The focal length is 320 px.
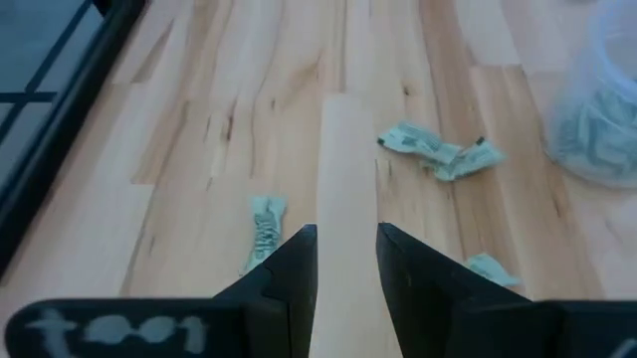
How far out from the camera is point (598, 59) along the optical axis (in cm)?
16.7

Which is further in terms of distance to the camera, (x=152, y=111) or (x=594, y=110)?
(x=152, y=111)

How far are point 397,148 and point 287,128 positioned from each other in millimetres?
94

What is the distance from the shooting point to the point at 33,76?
67.10 inches

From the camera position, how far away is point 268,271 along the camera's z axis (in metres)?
0.071

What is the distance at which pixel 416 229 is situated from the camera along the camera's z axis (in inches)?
8.63

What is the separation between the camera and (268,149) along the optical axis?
0.869 feet

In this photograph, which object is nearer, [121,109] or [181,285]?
[181,285]

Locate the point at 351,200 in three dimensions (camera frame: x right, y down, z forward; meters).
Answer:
(0.023, 0.013, 0.235)

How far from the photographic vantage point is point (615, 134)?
0.587 ft

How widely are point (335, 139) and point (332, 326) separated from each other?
0.459 feet

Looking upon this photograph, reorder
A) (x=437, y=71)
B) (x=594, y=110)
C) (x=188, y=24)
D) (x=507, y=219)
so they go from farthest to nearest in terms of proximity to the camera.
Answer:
(x=188, y=24), (x=437, y=71), (x=507, y=219), (x=594, y=110)

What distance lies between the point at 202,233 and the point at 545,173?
0.251m

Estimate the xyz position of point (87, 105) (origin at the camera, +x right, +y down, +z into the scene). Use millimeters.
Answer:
(-224, -73, 306)

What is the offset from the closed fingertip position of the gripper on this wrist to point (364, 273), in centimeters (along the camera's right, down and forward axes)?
(1.8, 4.0, 9.8)

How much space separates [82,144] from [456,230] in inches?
12.67

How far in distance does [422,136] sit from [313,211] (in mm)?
98

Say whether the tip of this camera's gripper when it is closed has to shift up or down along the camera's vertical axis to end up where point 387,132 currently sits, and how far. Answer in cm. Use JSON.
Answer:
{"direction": "up", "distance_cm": 5.8}

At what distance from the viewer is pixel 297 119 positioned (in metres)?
0.277

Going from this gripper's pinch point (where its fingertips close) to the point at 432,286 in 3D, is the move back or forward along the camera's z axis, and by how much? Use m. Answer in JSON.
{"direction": "back", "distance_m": 0.043}

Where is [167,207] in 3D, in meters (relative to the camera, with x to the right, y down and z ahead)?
(-0.118, 0.019, 0.248)

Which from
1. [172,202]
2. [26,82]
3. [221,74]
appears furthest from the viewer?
[26,82]

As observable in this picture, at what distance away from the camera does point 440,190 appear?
0.231 meters

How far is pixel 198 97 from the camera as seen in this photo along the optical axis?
30.3 cm

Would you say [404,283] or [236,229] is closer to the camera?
[404,283]

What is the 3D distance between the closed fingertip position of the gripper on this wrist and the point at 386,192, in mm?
132

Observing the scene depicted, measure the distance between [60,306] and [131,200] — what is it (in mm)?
250
